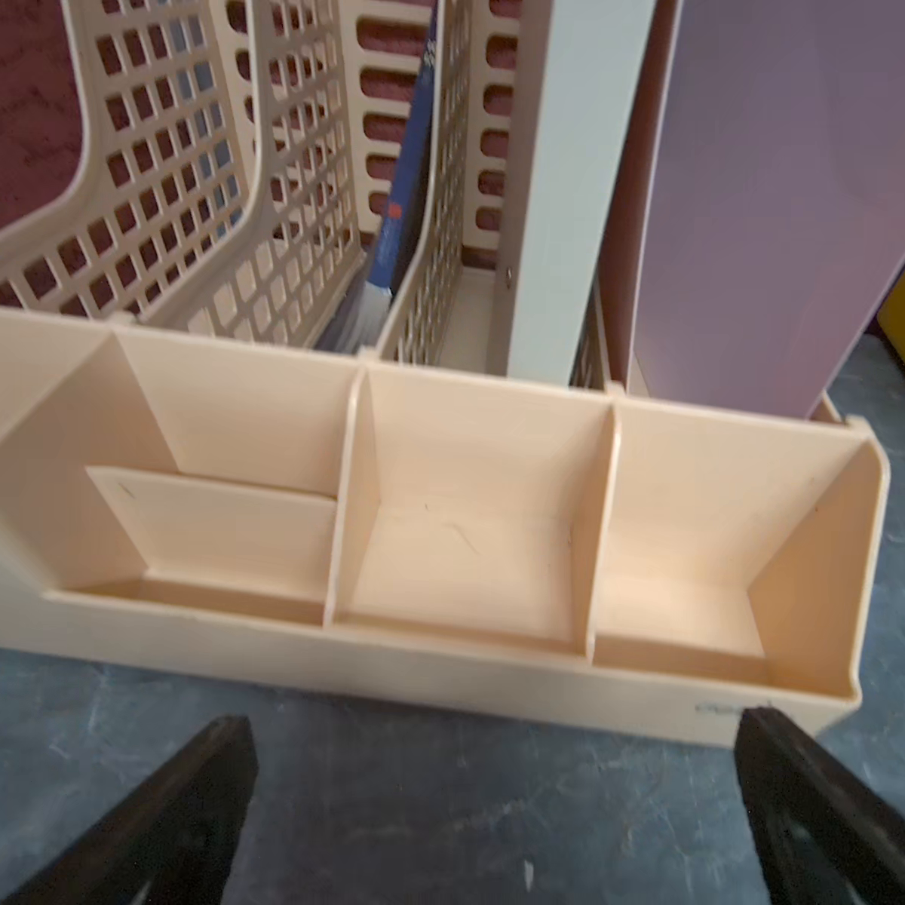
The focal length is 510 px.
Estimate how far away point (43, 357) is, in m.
0.16
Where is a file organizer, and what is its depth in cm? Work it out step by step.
Pixel: (106, 492)
Endpoints: (293, 686), (340, 357)
Size in pixels = sqrt((340 - 293)**2 + (686 - 357)**2) = 332 px
Real size ~ 10.4 cm
Distance = focal length * real size / size in pixels = 510 * 10.4 / 332 = 16.0 cm
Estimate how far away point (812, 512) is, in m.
0.18
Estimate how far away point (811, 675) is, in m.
0.17
